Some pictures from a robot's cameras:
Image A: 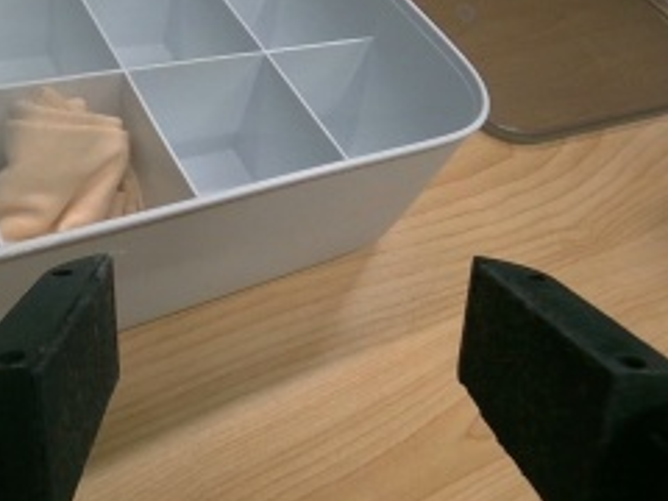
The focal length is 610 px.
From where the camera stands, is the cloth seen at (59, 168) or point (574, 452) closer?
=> Point (574, 452).
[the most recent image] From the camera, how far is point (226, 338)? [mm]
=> 227 mm.
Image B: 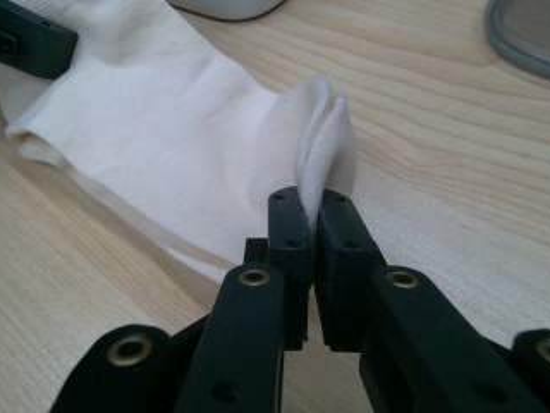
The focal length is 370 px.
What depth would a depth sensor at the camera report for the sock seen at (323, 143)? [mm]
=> 107 mm.
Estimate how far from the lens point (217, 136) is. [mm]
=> 145 mm.
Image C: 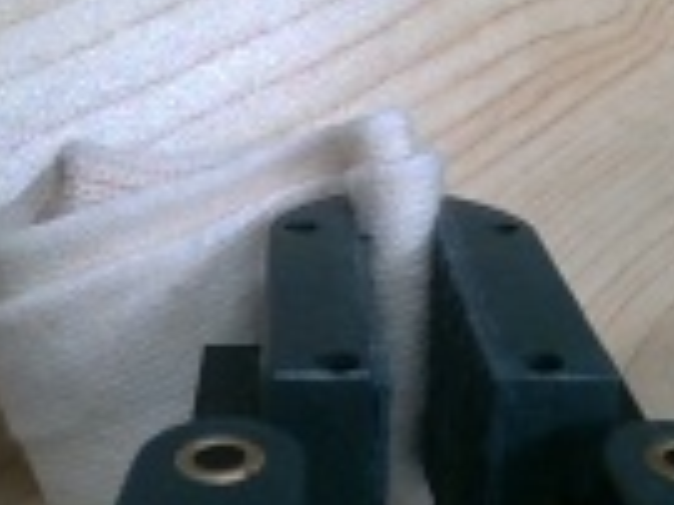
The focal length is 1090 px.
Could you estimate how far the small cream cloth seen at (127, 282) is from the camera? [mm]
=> 94 mm.
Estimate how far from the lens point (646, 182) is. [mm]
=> 171 mm.
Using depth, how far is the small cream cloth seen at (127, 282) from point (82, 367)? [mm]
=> 8 mm.
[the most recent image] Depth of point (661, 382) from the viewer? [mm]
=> 157 mm.
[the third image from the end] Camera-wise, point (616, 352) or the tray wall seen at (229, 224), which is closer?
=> Point (616, 352).
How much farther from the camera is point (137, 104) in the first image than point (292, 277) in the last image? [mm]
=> 122 mm.
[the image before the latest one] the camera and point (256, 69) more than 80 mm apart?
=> Yes.
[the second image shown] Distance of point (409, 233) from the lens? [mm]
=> 127 mm.
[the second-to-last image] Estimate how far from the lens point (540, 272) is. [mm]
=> 113 mm.
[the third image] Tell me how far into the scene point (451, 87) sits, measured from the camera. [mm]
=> 165 mm.
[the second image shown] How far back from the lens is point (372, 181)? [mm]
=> 139 mm.
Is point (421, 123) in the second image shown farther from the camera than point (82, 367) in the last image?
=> Yes.
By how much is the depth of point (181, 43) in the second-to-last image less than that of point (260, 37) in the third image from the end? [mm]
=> 168 mm.
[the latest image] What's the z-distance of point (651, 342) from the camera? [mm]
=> 159 mm.
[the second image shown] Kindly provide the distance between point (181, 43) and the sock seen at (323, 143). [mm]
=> 100 mm.
